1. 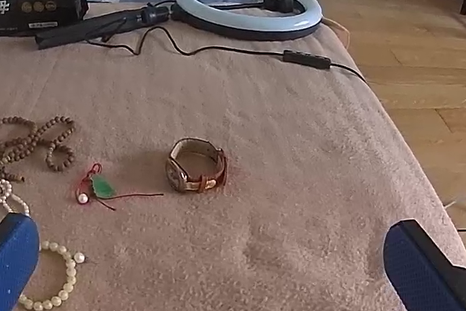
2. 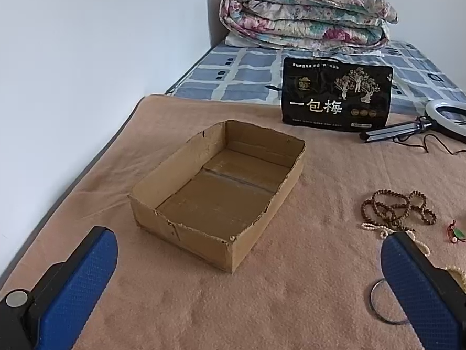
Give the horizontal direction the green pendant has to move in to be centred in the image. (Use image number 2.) left
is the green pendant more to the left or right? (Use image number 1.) left
